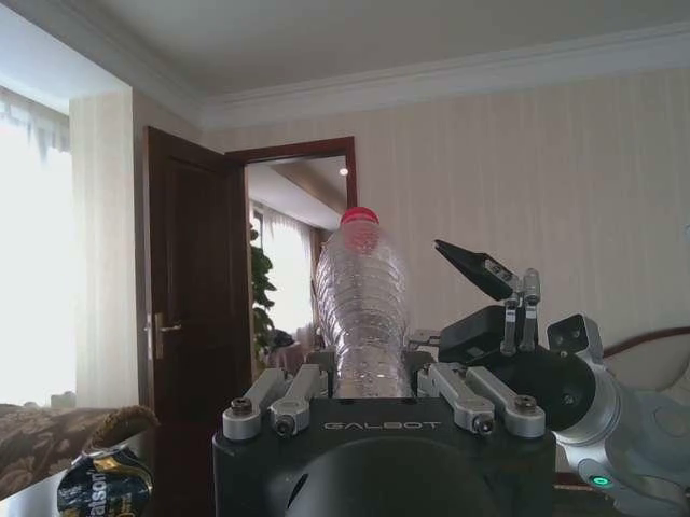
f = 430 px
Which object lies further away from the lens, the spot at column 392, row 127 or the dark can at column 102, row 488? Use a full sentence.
Depth comparison of the spot at column 392, row 127 and the dark can at column 102, row 488: the farther is the spot at column 392, row 127.

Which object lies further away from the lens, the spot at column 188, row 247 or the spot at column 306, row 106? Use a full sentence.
Depth comparison of the spot at column 188, row 247 and the spot at column 306, row 106: the farther is the spot at column 306, row 106.

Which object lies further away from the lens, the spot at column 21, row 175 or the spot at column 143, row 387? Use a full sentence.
Depth comparison of the spot at column 21, row 175 and the spot at column 143, row 387: the farther is the spot at column 21, row 175.

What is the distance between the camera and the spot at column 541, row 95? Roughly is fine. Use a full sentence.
The spot at column 541, row 95 is at a depth of 2.5m.

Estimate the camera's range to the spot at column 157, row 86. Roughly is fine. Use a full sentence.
The camera's distance to the spot at column 157, row 86 comes out to 2.5m.

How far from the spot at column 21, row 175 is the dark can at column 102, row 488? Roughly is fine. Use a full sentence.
In the real scene, the dark can at column 102, row 488 and the spot at column 21, row 175 are separated by 2.8m, point to point.

